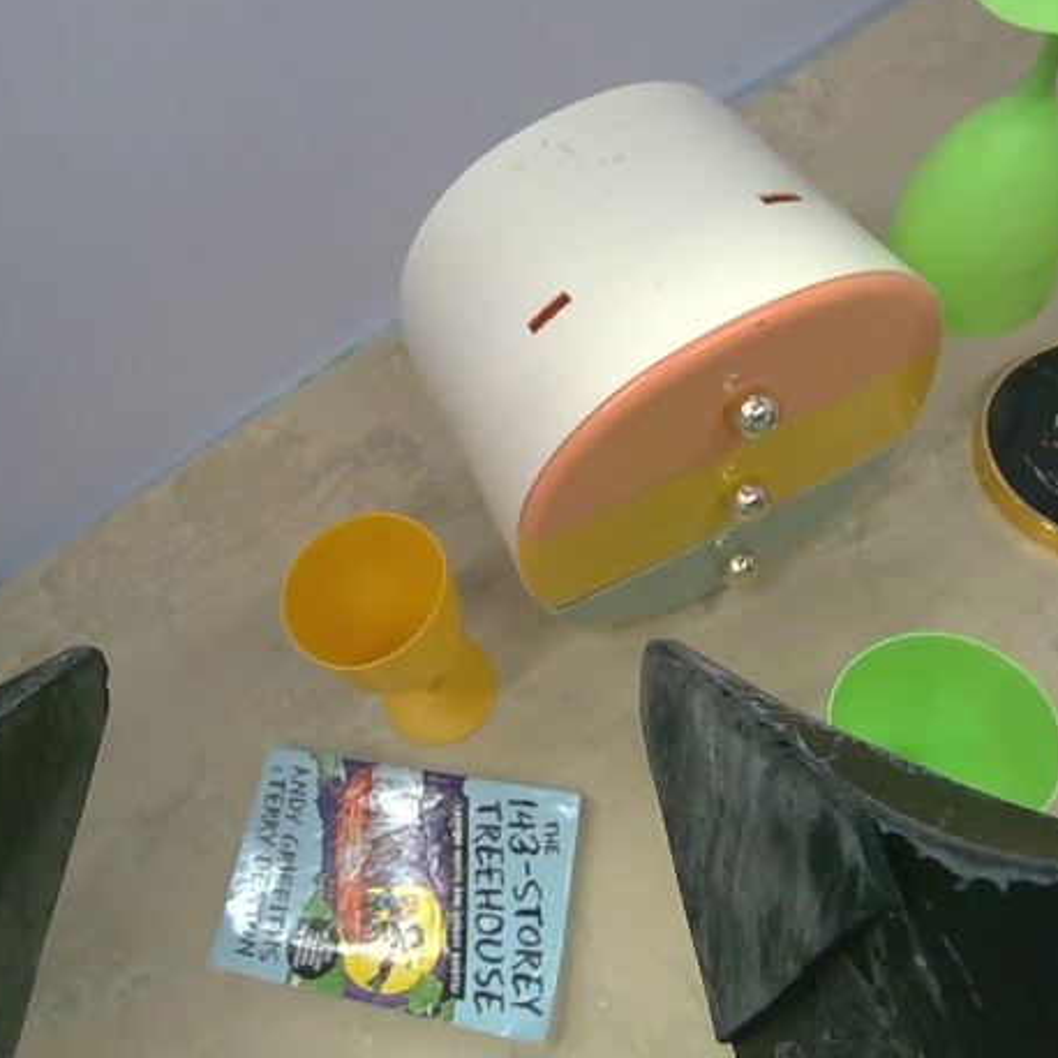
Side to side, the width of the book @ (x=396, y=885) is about 12.8 cm.
